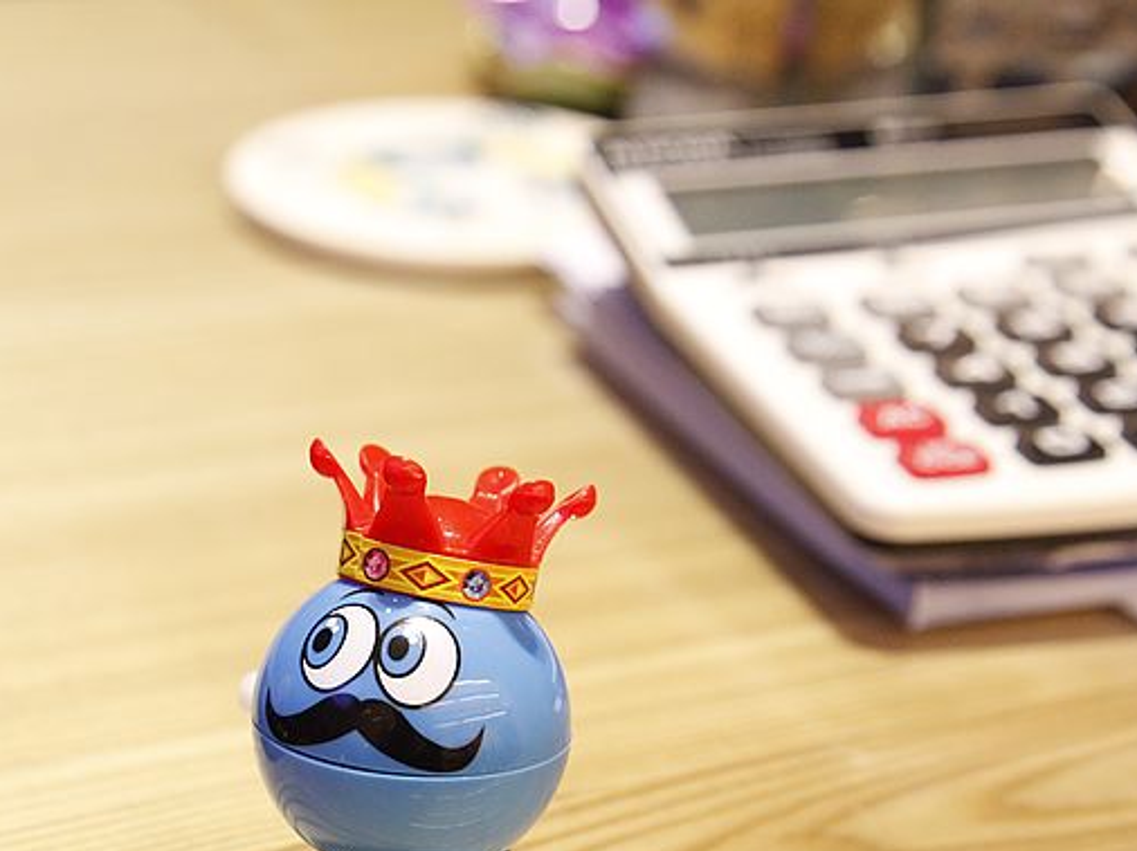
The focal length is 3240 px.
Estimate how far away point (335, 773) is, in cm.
52.0
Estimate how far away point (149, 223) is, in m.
0.857
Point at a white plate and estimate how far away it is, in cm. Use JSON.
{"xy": [416, 178], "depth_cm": 87.3}
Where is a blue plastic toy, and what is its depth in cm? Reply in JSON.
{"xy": [419, 724], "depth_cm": 51.5}
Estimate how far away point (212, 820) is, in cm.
59.7
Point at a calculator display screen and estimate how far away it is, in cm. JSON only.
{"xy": [890, 196], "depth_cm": 75.9}
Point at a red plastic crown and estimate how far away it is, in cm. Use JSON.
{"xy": [446, 531], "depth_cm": 52.2}
